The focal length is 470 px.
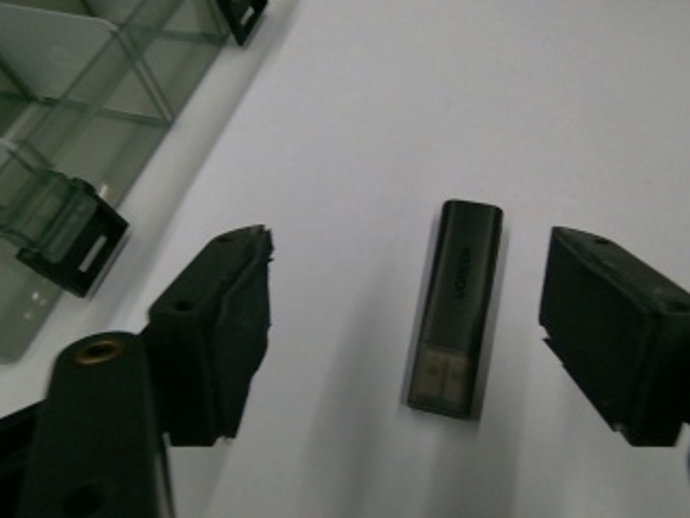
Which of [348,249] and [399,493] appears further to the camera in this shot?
[348,249]

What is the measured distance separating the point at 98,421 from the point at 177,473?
0.071m

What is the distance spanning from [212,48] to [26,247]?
0.358 ft

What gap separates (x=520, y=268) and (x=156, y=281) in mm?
111

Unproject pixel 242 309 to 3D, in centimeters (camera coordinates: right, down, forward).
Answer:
(-1.8, 0.9, 8.6)

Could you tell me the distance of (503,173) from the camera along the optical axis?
154 millimetres

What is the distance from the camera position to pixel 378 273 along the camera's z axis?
0.463 ft

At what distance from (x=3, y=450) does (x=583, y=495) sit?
0.375 ft

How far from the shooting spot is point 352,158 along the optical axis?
164 millimetres

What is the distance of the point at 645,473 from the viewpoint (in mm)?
107

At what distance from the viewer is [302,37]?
0.199 m

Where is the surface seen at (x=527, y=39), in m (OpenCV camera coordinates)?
(0.074, -0.089, 0.184)

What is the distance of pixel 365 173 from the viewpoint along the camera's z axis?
160 millimetres

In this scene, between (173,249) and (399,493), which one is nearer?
(399,493)

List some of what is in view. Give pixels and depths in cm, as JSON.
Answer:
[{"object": "small black USB stick", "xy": [458, 305], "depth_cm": 12.5}]

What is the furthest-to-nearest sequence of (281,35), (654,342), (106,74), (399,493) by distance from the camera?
(281,35)
(106,74)
(399,493)
(654,342)

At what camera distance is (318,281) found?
14.2cm

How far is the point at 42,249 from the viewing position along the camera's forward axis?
12.8cm
